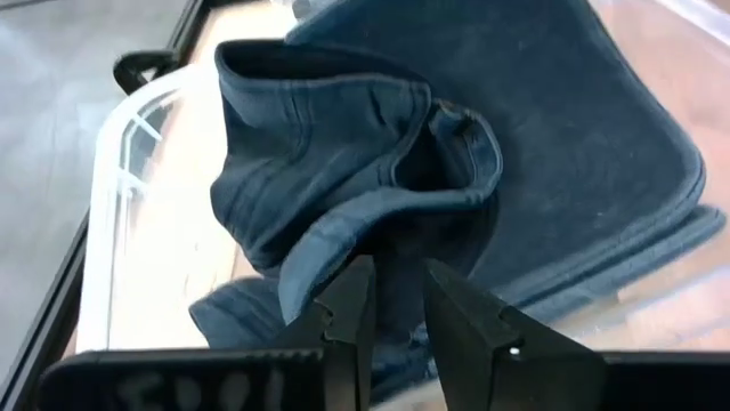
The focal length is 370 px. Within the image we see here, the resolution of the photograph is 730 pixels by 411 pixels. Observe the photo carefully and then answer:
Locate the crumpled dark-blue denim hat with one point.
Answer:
(456, 171)

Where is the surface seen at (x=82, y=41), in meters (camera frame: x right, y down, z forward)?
(-1.885, -1.108, 2.413)

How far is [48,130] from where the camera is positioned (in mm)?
1997

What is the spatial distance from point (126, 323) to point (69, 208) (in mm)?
1811

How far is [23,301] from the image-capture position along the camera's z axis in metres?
1.45

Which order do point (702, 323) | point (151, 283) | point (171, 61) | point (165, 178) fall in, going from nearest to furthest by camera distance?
point (702, 323) < point (151, 283) < point (165, 178) < point (171, 61)

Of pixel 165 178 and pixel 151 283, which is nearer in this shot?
pixel 151 283

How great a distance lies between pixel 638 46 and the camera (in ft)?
1.09

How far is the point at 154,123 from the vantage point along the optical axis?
411mm

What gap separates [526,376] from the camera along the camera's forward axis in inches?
1.99

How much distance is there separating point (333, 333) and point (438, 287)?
0.03m

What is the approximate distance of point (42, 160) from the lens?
187.8 centimetres

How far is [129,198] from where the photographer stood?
0.36 metres

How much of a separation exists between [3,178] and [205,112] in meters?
2.21

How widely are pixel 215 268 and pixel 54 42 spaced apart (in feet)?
10.43

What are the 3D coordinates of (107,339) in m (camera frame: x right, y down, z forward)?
(-0.206, 0.103, 0.290)

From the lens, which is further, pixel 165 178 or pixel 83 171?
pixel 83 171

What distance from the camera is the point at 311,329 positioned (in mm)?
64
